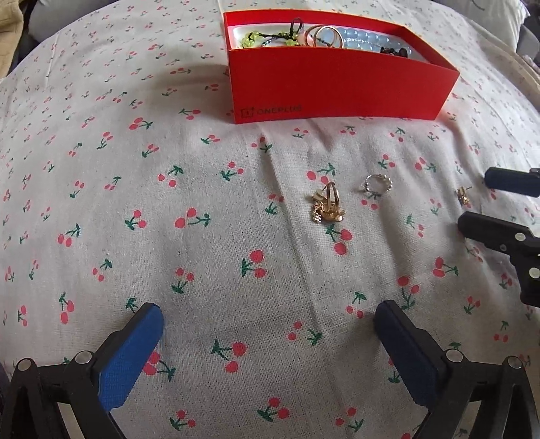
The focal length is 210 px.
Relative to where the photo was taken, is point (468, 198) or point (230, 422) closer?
point (230, 422)

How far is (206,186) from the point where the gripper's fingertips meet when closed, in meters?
0.067

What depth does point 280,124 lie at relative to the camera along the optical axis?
15.6 cm

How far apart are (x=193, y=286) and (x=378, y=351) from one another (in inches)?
3.53

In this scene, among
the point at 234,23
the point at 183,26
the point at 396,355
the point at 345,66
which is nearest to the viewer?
the point at 396,355

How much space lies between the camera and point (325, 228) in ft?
0.404

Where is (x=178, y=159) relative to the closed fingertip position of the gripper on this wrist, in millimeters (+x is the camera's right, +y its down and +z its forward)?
(-54, -75, 5)

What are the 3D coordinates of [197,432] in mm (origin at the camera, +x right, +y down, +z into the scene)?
(-31, 87, 75)

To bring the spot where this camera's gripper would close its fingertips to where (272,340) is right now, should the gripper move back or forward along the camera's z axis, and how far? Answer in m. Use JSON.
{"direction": "back", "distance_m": 0.034}

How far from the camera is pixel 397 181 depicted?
0.457 feet

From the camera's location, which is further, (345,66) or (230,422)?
(345,66)

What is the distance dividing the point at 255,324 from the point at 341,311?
3.8 cm

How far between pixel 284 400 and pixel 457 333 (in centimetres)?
9.2

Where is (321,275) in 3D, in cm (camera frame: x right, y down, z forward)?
(2.4, 2.2, 11.2)

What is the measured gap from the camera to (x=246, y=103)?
0.144m

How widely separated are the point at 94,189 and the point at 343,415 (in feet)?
0.599

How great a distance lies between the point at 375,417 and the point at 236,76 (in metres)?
0.189

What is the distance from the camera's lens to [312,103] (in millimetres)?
151

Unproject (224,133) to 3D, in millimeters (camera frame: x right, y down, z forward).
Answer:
(-29, -60, 148)

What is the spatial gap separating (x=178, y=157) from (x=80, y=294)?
0.323ft

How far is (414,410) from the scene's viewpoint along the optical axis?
0.249 ft

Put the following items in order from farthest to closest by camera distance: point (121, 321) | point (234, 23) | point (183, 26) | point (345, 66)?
point (183, 26) → point (234, 23) → point (345, 66) → point (121, 321)

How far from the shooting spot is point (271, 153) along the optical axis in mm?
142

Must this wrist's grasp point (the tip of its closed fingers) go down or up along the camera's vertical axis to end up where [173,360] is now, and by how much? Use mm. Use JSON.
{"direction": "down", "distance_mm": 24}

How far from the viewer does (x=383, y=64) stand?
12.4cm

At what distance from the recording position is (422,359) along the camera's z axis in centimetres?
6.2

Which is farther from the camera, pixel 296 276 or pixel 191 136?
pixel 191 136
